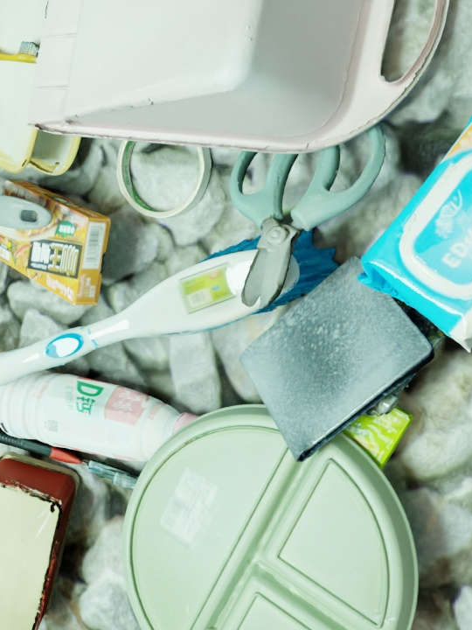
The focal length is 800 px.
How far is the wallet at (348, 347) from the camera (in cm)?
56.0
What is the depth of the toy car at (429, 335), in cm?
56.0
